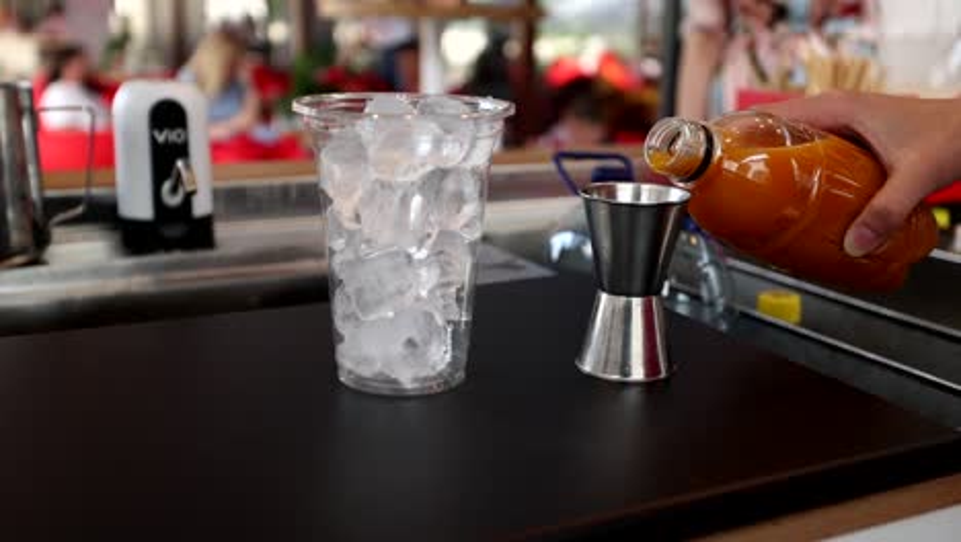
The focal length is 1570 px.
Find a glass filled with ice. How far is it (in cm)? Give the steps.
Position in the image: (403, 230)
Opposite edges: (401, 393), (403, 95)
Apparent size = √((403 - 401)² + (393 - 95)²) = 298 px
Real size ≈ 12.5 cm
Distance = focal length × real size / apparent size = 1570 × 12.5 / 298 = 65.9 cm
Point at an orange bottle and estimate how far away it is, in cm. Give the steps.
Position in the image: (787, 196)
Opposite edges: (651, 132), (918, 259)
Apparent size = √((918 - 651)² + (259 - 132)²) = 296 px
Real size ≈ 13.1 cm
Distance = focal length × real size / apparent size = 1570 × 13.1 / 296 = 69.5 cm
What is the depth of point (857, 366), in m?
0.83
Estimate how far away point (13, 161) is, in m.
0.93
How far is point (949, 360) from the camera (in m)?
0.79
